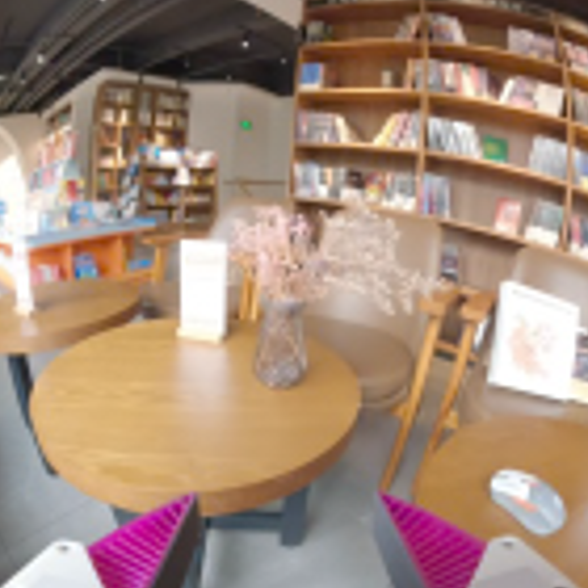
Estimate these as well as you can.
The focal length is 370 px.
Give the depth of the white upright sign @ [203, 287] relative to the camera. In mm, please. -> about 772 mm
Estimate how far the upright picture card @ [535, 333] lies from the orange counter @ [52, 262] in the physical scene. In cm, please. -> about 280.0 cm
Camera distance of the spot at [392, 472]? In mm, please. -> about 1041 mm
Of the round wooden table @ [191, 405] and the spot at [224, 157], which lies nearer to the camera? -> the round wooden table @ [191, 405]
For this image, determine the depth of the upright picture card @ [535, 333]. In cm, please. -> about 88.2 cm
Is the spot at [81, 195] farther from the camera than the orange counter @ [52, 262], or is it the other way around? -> the spot at [81, 195]
